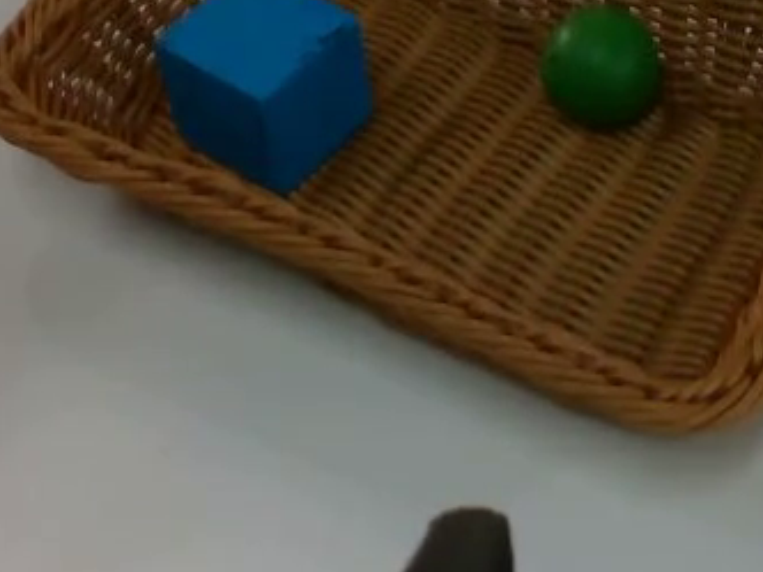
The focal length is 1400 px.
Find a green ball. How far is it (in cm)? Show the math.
Location: (603, 63)
Edge pixels: (600, 5), (600, 127)
Size in the image = 127 - 5 = 122 px
True size ~ 4.5 cm
Depth = focal length * true size / size in the image = 1400 * 4.5 / 122 = 51.6 cm
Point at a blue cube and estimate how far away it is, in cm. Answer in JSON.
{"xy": [265, 79], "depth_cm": 46.7}
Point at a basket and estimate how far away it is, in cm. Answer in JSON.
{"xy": [649, 269], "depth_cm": 48.2}
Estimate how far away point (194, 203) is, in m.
0.441
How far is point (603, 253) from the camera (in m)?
0.487
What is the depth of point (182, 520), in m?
0.427
